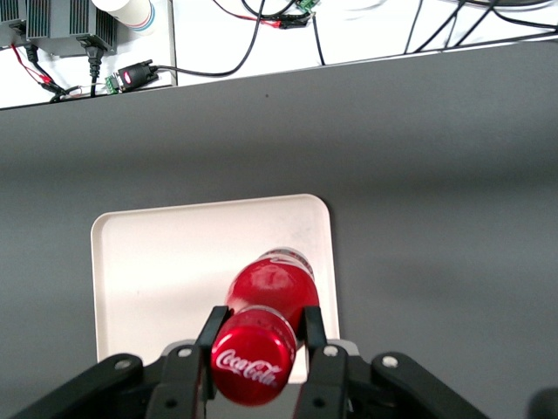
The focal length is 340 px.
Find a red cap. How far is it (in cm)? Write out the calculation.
Position in the image: (255, 346)
Edges: (215, 342), (291, 368)
Span in the image = sqrt((291 - 215)**2 + (368 - 342)**2) = 80 px
True span ~ 2.6 cm
Distance = focal length * true span / span in the image = 340 * 2.6 / 80 = 11.1 cm
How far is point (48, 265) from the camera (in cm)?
55.5
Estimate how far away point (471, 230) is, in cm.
46.0
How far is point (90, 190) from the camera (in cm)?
55.0
